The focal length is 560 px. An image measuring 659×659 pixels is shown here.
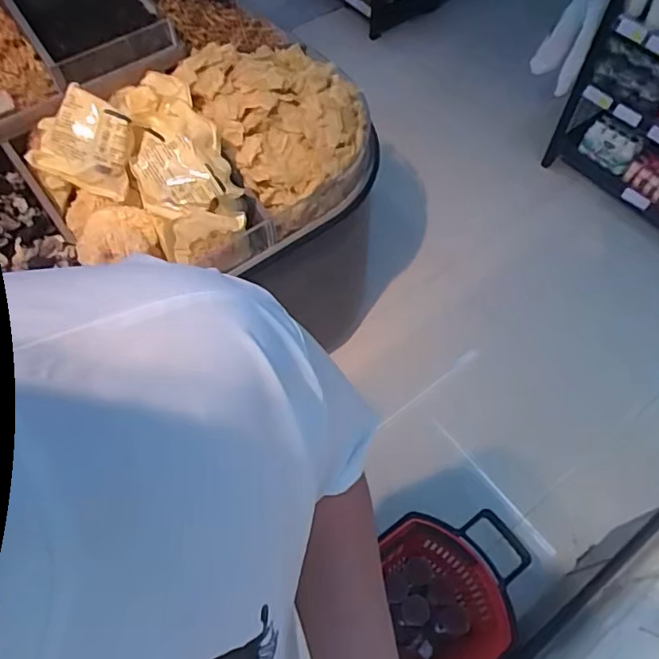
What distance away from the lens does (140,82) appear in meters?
1.198

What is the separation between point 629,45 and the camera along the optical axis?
1.769m

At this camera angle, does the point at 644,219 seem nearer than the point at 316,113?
No

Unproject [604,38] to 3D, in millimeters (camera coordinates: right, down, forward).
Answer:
(913, -966, 1850)

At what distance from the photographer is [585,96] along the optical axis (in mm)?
2030

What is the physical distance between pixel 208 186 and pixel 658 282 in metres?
1.924

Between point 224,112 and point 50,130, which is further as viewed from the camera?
point 224,112

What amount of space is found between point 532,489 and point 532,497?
0.128ft

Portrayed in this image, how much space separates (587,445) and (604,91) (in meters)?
1.475

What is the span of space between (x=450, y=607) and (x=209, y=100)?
1370 mm

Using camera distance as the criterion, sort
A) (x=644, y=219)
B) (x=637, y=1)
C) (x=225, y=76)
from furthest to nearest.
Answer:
1. (x=644, y=219)
2. (x=637, y=1)
3. (x=225, y=76)

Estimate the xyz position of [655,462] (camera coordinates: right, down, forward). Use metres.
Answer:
(1.369, 0.557, 2.340)

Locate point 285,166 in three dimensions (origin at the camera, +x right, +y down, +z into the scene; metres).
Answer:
(-0.103, -0.379, 1.298)

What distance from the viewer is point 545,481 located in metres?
2.581

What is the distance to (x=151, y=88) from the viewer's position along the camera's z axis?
1203 mm

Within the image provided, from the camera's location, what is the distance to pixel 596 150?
6.917ft

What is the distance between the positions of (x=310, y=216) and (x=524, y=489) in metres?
1.854

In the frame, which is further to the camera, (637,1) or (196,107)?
(637,1)

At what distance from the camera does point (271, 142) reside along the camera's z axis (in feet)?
4.287

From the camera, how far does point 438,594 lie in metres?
1.374

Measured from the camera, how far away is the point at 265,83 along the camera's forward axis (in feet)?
4.469

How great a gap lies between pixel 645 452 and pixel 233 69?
2197mm

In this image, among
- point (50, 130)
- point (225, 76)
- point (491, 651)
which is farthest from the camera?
point (225, 76)
